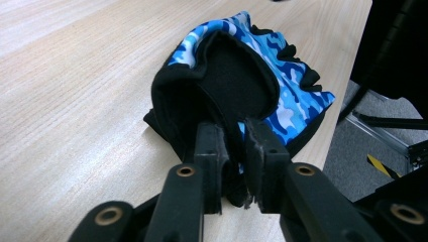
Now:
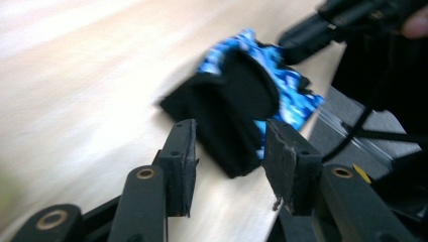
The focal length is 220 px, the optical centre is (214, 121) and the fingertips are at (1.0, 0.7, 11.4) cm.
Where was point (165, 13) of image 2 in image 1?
[155, 9]
